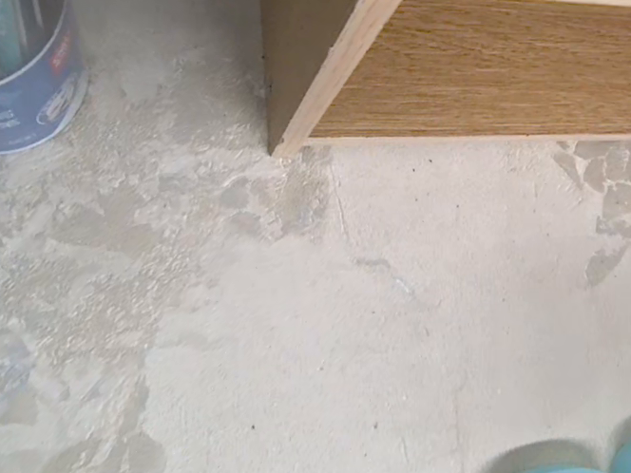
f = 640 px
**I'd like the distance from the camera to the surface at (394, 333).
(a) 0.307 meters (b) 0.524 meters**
a

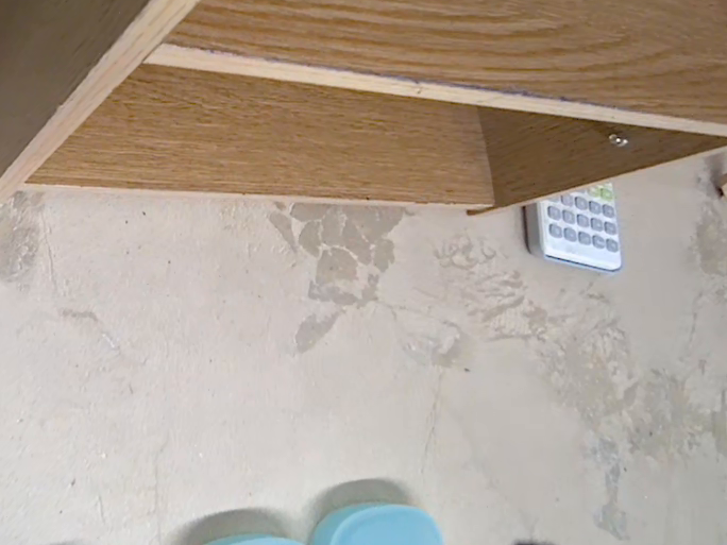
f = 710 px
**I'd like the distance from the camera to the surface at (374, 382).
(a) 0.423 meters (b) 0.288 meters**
a

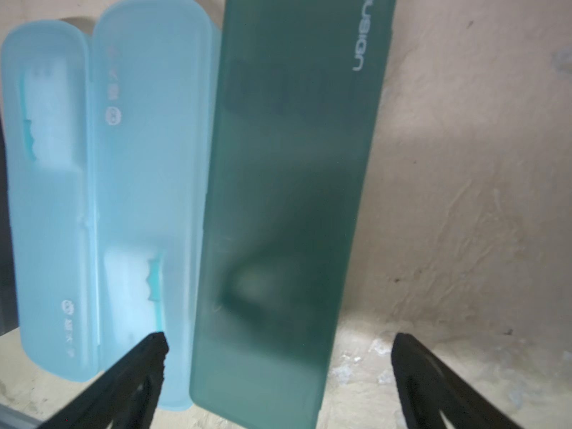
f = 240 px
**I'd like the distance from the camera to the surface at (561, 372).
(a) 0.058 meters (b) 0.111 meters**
b

